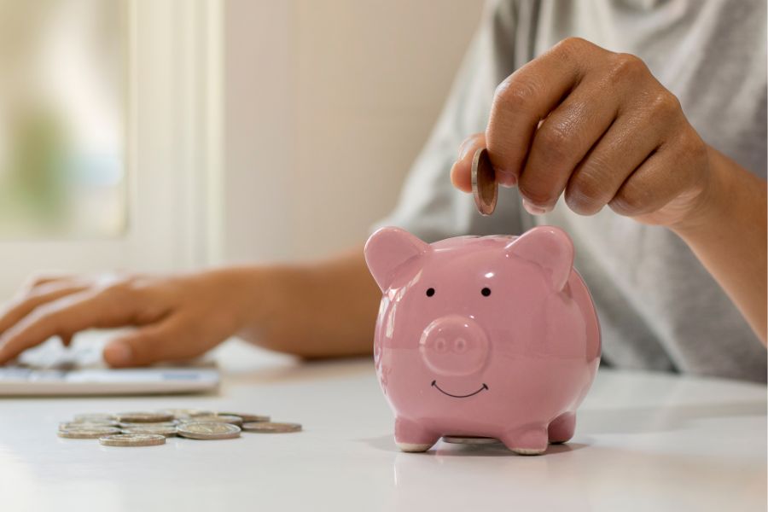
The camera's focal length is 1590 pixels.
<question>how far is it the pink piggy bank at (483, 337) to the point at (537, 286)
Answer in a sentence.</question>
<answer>A string stretched from the pink piggy bank at (483, 337) to the point at (537, 286) would measure 1.2 inches.</answer>
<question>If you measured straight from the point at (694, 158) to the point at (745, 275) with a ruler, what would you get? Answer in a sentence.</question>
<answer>A string stretched from the point at (694, 158) to the point at (745, 275) would measure 4.8 inches.</answer>
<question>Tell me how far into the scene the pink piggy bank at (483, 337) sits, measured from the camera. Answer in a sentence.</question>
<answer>The estimated depth of the pink piggy bank at (483, 337) from the camera is 23.8 inches.</answer>
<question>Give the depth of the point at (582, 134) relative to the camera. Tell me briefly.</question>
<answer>The point at (582, 134) sits 24.6 inches from the camera.</answer>
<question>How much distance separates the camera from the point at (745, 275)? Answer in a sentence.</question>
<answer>From the lens, the point at (745, 275) is about 30.2 inches away.</answer>
